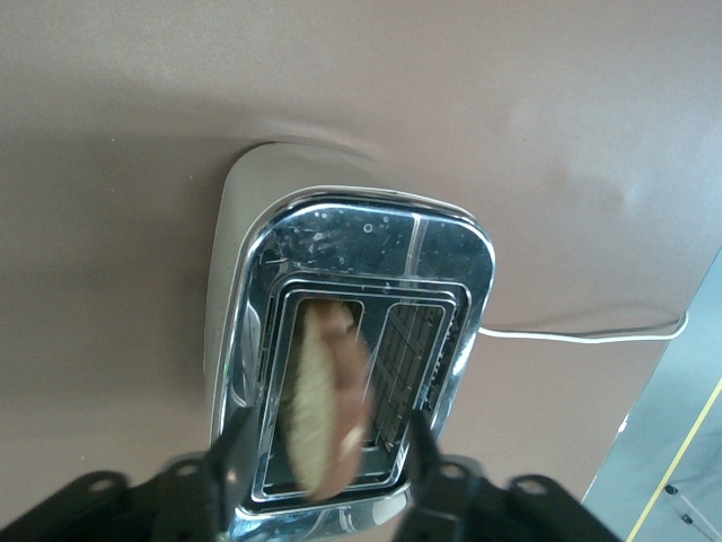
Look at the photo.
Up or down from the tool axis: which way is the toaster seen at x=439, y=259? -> up
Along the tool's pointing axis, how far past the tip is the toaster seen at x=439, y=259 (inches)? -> 3.4
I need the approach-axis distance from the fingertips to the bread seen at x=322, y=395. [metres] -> 0.068
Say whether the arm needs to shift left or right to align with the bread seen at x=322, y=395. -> left
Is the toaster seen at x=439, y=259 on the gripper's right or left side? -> right
